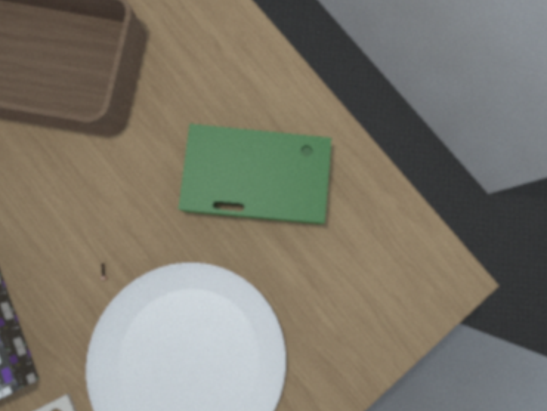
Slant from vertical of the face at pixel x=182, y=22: 90°
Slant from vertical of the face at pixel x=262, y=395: 63°
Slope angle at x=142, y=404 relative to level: 0°
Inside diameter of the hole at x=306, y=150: 0.6 in
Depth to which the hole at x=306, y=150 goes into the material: 0.4 in
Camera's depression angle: 85°
